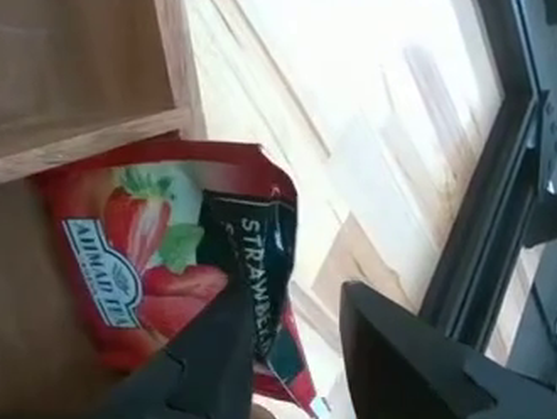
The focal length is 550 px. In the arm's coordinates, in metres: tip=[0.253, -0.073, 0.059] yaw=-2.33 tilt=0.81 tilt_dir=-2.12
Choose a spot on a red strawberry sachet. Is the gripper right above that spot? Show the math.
Red strawberry sachet: pixel (173, 210)
Where the gripper would land: (282, 293)
Gap right in the picture ≈ -0.009 m
Gap up in the picture ≈ 0.015 m
Picture right, in the arm's axes = (cos(yaw), sin(yaw)) = (cos(-2.33), sin(-2.33)) = (-0.688, -0.725)
Picture up, in the arm's axes = (-sin(yaw), cos(yaw)) = (0.725, -0.688)
Move = gap right · picture right + gap up · picture up = -0.009 · (-0.688, -0.725) + 0.015 · (0.725, -0.688) = (0.017, -0.004) m
Target = tip + move = (0.253, -0.073) + (0.017, -0.004) = (0.270, -0.077) m
Distance to move = √(0.017² + (-0.004)²) = 0.017 m
Lined up (within 0.02 m)? 0.017 < 0.02, so yes
